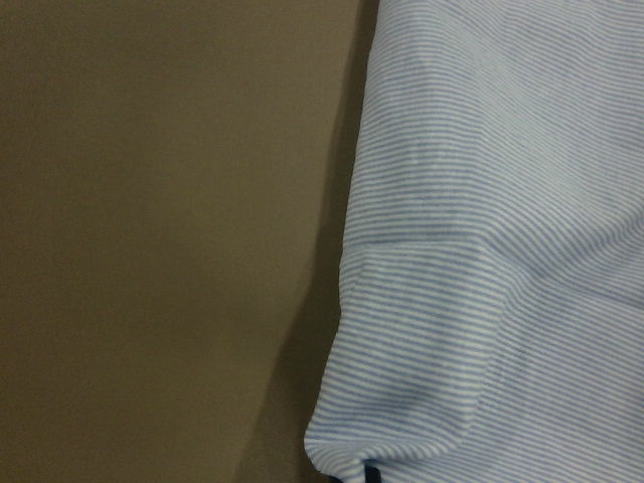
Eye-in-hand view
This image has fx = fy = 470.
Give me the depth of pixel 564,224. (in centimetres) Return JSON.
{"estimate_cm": 18.0}
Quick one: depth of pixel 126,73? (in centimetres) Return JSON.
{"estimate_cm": 20.2}
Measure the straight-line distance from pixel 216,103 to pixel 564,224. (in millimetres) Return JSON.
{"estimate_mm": 152}
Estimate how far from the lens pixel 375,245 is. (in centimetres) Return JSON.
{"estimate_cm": 17.0}
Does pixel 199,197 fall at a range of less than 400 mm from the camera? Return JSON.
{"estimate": true}
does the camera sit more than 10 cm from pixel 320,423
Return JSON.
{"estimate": true}
